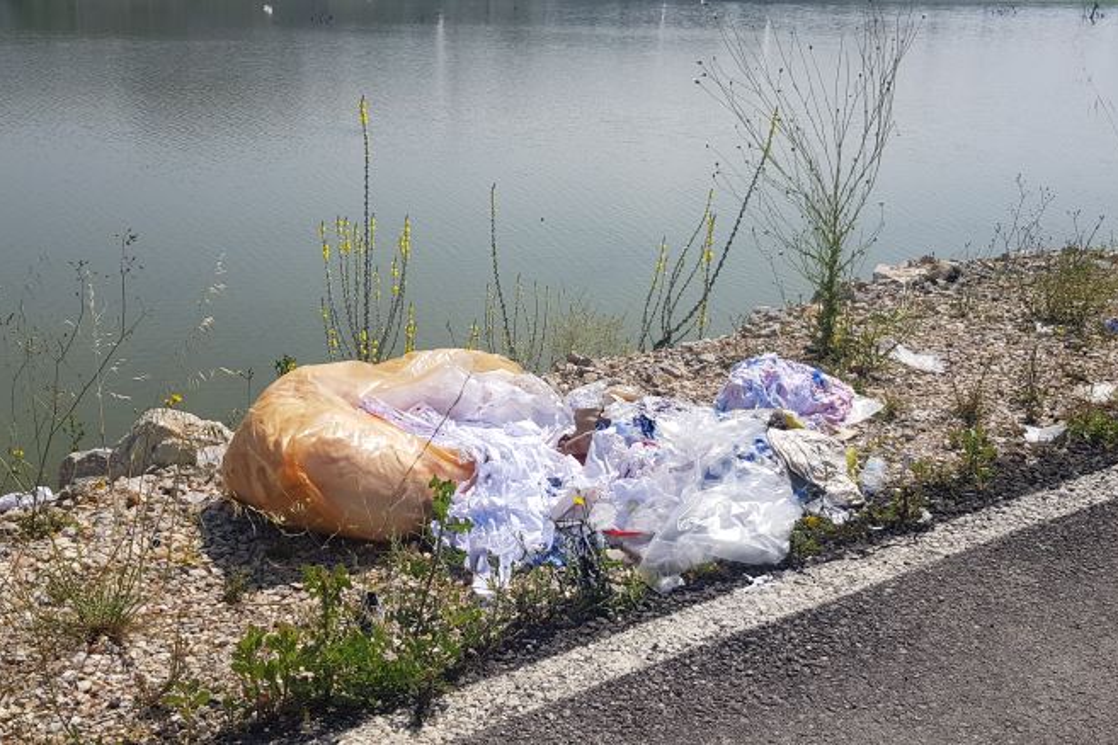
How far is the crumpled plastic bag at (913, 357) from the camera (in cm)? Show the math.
Endpoints: (889, 352), (945, 369)
Actual span ≈ 26.5 cm
Apparent span = sqrt((945 - 889)^2 + (369 - 352)^2) = 59 px
Focal length ≈ 1260 px
Depth = focal length * actual span / apparent span = 1260 * 26.5 / 59 = 565.9 cm
